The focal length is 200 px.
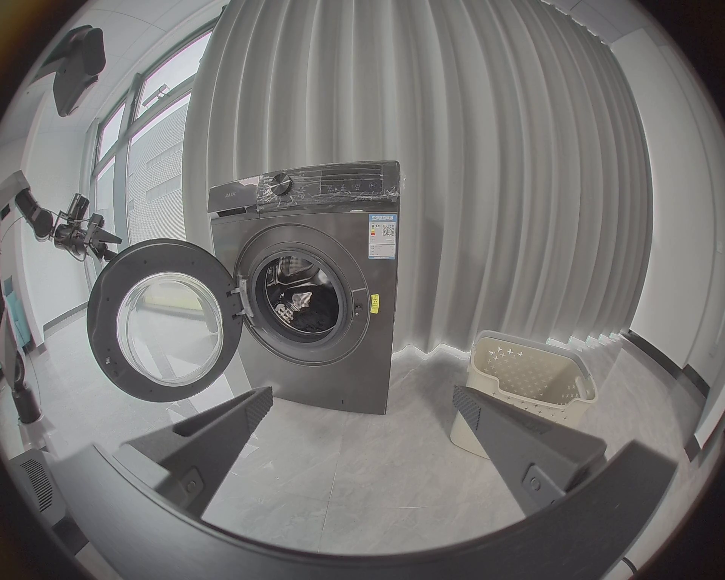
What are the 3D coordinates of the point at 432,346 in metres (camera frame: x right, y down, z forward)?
(0.393, 0.318, 1.038)

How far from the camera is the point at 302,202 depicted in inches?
17.86

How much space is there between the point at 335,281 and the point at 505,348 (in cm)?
61.2

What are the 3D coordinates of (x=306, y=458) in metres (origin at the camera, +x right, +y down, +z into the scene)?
(-0.183, 0.551, 0.500)

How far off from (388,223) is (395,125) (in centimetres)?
63.3

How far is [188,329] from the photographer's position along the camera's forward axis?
121.9 centimetres

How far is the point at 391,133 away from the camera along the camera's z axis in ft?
2.412

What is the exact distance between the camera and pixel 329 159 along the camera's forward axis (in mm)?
822

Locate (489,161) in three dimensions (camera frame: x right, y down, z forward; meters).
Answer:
(0.571, -0.578, 0.691)

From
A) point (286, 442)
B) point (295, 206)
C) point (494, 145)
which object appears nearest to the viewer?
point (295, 206)

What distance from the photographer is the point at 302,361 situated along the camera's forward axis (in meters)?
0.632

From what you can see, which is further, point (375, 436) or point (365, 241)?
point (375, 436)

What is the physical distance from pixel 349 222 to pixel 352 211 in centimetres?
2.9

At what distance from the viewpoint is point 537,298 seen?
2.849 ft

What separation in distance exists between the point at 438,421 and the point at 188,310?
2097mm

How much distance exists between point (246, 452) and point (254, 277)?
603 millimetres

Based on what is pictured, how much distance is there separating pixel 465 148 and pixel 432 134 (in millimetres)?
164

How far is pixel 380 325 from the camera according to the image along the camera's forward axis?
0.538 meters

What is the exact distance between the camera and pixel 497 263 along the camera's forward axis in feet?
2.813

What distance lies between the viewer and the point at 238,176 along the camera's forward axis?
806mm

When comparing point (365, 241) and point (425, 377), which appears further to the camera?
point (425, 377)

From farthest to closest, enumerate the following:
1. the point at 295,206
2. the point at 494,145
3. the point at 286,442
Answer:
the point at 494,145, the point at 286,442, the point at 295,206

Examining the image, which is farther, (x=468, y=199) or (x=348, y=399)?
(x=468, y=199)
